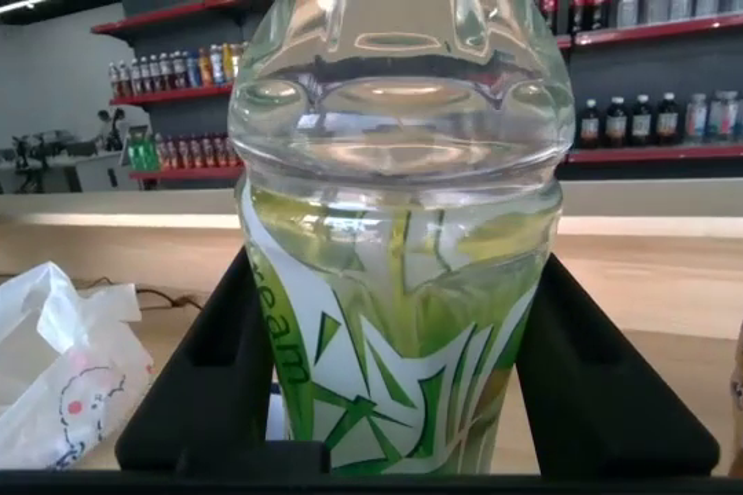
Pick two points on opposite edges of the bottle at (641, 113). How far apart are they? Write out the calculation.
Real size ≈ 17.3 cm
Opposite edges: (641, 95), (641, 145)
Size in pixels = 145 − 95 = 50 px
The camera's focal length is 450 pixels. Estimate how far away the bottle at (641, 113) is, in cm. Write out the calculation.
Depth = focal length × real size / size in pixels = 450 × 17.3 / 50 = 155.7 cm
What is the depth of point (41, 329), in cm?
49.8
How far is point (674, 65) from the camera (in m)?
1.558
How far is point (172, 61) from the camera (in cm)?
205.5
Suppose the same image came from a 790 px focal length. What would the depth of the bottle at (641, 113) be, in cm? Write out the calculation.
Depth = focal length × real size / size in pixels = 790 × 17.3 / 50 = 273.3 cm
